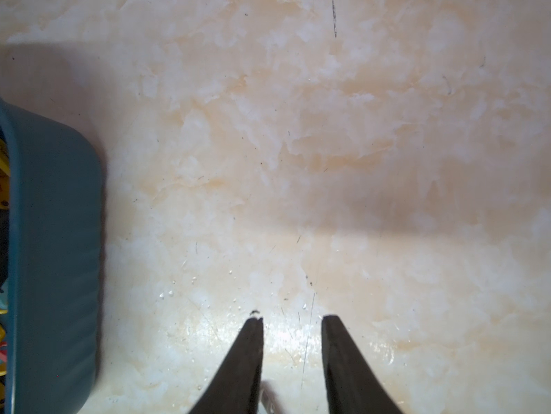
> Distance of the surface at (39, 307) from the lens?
5.9 inches
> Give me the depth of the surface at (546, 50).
5.9 inches
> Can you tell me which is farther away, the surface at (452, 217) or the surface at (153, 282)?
the surface at (153, 282)
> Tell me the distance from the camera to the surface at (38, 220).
5.7 inches
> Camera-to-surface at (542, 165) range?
5.9 inches
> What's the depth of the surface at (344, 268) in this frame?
6.7 inches
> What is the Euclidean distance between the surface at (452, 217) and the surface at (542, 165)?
2.7 inches
